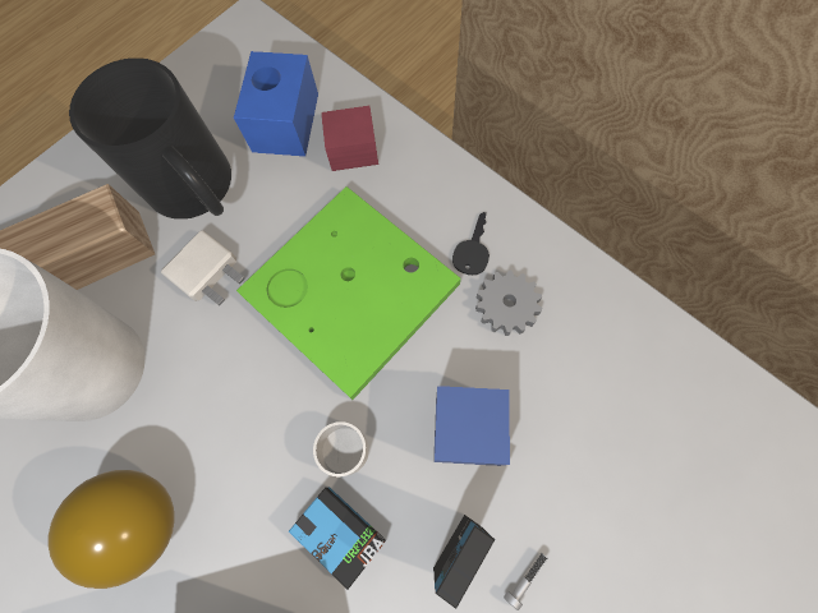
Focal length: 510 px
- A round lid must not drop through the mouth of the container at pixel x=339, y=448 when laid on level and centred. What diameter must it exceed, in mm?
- 31 mm.
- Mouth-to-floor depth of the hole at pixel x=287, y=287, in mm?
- 4 mm.
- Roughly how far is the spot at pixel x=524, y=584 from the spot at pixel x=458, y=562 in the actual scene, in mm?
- 85 mm.
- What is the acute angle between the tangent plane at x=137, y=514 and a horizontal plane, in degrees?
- 51 deg.
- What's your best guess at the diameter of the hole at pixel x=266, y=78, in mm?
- 23 mm.
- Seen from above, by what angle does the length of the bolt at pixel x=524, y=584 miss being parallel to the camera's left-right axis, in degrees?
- 50 deg.
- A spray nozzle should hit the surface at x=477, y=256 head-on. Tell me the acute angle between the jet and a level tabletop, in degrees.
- 90 deg.
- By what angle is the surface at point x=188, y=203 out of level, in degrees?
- 90 deg.
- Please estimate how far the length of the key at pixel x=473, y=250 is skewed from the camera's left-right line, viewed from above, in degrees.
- 71 deg.
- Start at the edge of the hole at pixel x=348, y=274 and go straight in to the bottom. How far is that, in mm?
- 6 mm.
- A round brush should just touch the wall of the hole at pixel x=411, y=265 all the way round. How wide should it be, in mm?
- 12 mm.
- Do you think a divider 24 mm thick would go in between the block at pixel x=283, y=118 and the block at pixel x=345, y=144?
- No.
